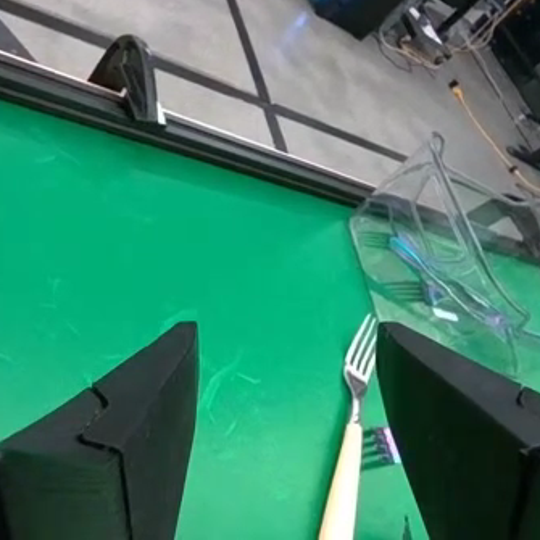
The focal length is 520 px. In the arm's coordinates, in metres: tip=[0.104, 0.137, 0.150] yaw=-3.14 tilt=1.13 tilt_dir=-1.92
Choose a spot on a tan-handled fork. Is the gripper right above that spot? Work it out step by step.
Tan-handled fork: pixel (340, 506)
Where the gripper would land: (36, 496)
Gap right in the picture ≈ 0.166 m
Gap up in the picture ≈ 0.016 m
Picture right, in the arm's axes = (cos(yaw), sin(yaw)) = (cos(-3.14), sin(-3.14)) = (-1.000, -0.002)
Picture up, in the arm's axes = (-sin(yaw), cos(yaw)) = (0.002, -1.000)
Move = gap right × picture right + gap up × picture up = 0.166 × (-1.000, -0.002) + 0.016 × (0.002, -1.000) = (-0.166, -0.016) m
Goal = tip + move = (0.104, 0.137) + (-0.166, -0.016) = (-0.062, 0.121) m
Distance to move = √((-0.166)² + (-0.016)²) = 0.167 m
Lined up (within 0.02 m)? 0.167 ≥ 0.02, so no
